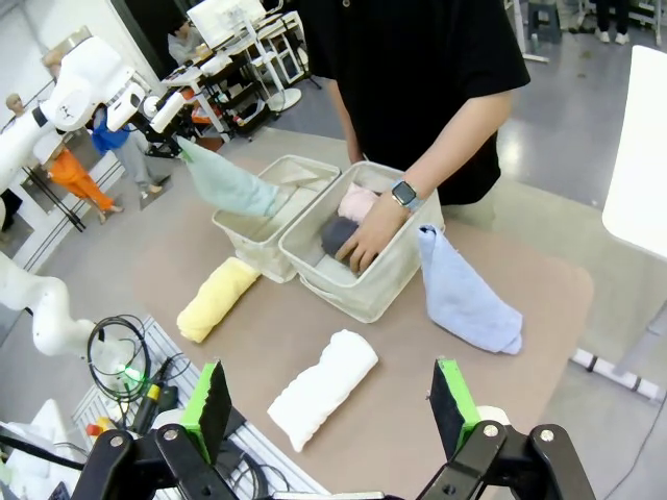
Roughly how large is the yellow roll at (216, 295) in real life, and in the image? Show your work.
True size ≈ 22.2 cm
Opposite edges: (183, 335), (245, 262)
Size in the image = √((245 − 183)² + (335 − 262)²) = 96 px
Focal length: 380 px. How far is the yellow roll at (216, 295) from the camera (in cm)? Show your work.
Depth = focal length × true size / size in the image = 380 × 22.2 / 96 = 87.9 cm
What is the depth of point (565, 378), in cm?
132.5
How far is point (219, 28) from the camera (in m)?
2.800
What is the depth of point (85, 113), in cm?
55.0
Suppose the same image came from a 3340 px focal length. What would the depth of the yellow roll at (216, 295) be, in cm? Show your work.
Depth = focal length × true size / size in the image = 3340 × 22.2 / 96 = 772.4 cm
